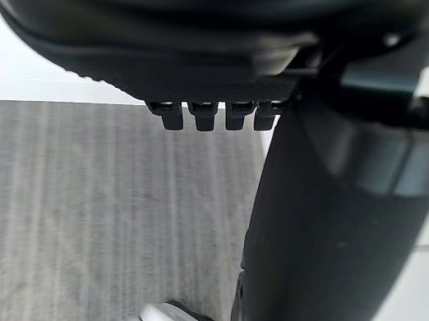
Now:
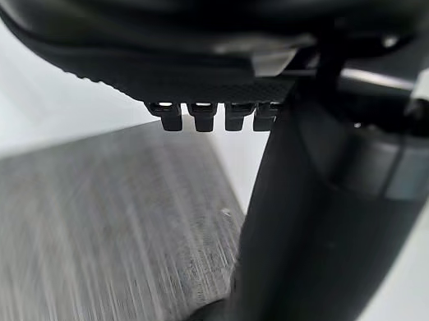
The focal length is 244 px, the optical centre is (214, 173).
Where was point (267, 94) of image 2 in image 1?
on the gripper
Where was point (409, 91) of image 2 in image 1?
on the gripper
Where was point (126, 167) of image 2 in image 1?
[178, 144]
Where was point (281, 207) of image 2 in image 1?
on the gripper
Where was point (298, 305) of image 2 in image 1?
on the gripper
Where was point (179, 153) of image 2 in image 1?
[228, 144]
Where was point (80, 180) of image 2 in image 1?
[138, 146]
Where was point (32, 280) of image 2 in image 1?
[79, 220]
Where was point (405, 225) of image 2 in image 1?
on the gripper
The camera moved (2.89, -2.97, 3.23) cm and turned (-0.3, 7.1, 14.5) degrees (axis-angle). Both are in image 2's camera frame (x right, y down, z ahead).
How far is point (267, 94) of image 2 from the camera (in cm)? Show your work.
Match in image 1: it moves with the camera, so can't triangulate
Depth ≈ 6.6 cm
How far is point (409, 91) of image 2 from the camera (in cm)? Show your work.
Match in image 1: it moves with the camera, so can't triangulate
Depth ≈ 4.6 cm
